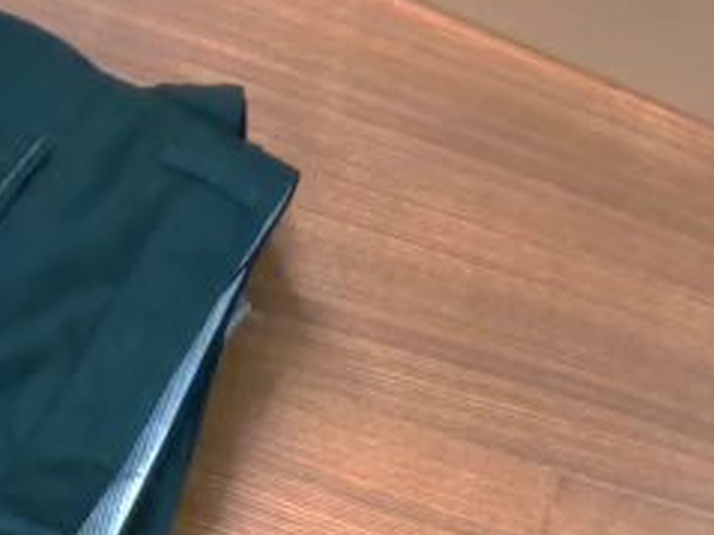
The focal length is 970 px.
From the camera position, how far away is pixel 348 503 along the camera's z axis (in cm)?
48.8

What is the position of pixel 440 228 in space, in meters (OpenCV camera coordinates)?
(0.050, -0.022, 0.575)

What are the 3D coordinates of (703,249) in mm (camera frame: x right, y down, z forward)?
(222, -11, 616)

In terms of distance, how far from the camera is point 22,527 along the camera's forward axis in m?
0.349

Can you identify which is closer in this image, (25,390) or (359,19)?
(25,390)

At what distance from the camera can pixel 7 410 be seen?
37.2 centimetres

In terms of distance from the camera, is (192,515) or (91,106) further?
(192,515)

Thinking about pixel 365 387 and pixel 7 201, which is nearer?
pixel 7 201

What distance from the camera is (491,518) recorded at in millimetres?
502

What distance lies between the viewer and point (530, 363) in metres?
0.549

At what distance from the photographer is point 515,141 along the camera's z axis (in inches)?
24.28

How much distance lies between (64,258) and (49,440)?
0.071 m

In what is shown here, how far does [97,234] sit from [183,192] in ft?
0.128

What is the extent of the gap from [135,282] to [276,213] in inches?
2.58

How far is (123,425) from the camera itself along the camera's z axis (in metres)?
0.381

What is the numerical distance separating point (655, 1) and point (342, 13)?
19.3 cm

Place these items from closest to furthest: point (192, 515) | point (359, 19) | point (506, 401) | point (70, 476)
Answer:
point (70, 476)
point (192, 515)
point (506, 401)
point (359, 19)

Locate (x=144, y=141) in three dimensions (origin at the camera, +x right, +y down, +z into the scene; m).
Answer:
(-0.087, -0.051, 0.406)

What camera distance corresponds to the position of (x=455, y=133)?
1.996ft

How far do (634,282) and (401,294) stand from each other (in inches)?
5.96

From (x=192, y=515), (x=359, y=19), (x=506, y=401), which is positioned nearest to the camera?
(x=192, y=515)

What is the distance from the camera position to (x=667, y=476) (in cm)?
53.8

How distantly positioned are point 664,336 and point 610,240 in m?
0.068
